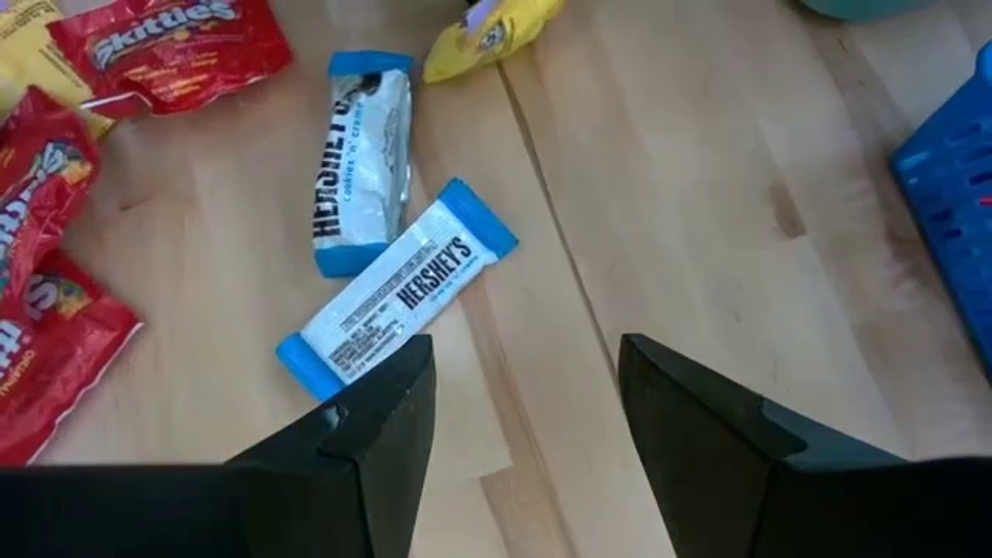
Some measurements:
Are you pointing at the candy at (459, 239) closely enough that the miss is under 0.01m? (yes/no)
Answer:
No.
How far into the scene is the blue bin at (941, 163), counting from the camera?
Answer:
0.161m.
Is the blue bin leftwards compared to the claw? (yes/no)
Answer:
No.
By how much should the gripper move forward to bring its tips level with the candy at (459, 239)?
Answer:
0.079m.
Vertical misalignment, gripper frame, to the blue bin: how much and which way?
Answer:
Up: 0.034m.
